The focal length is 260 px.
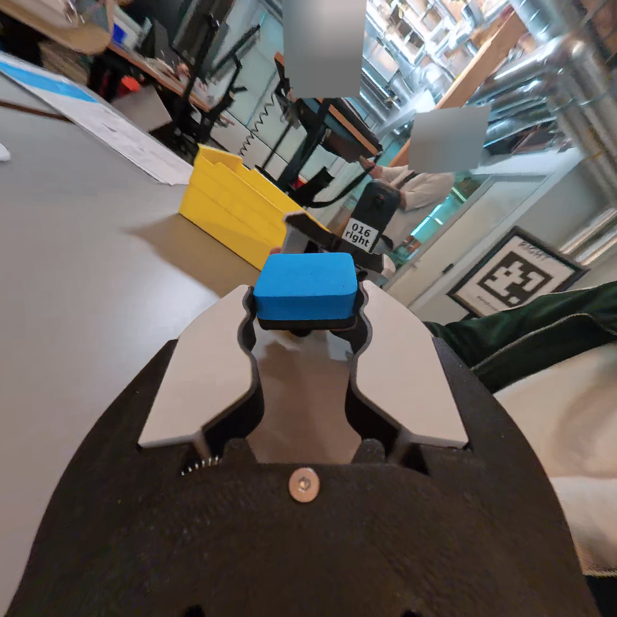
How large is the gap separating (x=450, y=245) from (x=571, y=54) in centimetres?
197.6

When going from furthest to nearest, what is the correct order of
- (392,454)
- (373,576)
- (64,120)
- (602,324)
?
(64,120) > (602,324) > (392,454) > (373,576)

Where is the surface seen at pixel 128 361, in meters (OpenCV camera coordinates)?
(-0.122, 0.036, 0.175)

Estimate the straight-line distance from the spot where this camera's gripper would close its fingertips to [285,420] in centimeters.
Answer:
13.7

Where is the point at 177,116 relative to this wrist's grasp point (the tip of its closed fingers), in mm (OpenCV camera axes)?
(-528, -763, 899)

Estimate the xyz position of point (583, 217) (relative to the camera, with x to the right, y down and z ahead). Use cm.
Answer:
(272.5, -89.9, 256.3)

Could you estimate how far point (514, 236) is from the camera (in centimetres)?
87.8

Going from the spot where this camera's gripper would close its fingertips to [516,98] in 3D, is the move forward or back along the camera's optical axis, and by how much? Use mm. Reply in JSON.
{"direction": "forward", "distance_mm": 2090}

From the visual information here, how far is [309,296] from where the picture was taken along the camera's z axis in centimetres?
12.5

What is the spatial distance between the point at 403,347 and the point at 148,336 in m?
0.192

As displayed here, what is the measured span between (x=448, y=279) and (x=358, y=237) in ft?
10.212

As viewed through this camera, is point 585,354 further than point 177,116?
No

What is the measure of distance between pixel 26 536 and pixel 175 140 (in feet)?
13.905

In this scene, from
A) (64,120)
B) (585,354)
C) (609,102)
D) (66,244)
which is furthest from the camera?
(609,102)

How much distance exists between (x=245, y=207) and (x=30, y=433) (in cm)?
33.5

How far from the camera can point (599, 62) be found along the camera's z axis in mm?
1694

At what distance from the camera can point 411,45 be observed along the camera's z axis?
3498mm

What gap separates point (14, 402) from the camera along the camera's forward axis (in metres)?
0.124

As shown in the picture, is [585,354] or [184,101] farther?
[184,101]

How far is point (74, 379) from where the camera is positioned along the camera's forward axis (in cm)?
14.7

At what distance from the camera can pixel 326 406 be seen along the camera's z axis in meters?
0.279

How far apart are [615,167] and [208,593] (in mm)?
3523

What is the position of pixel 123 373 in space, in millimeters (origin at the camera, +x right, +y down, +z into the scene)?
(-119, 42, 167)

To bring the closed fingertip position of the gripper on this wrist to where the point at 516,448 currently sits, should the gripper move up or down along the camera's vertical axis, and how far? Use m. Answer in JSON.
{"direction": "down", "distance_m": 0.041}

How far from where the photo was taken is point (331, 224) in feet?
13.979

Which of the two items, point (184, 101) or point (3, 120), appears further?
point (184, 101)

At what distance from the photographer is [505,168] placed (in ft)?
10.690
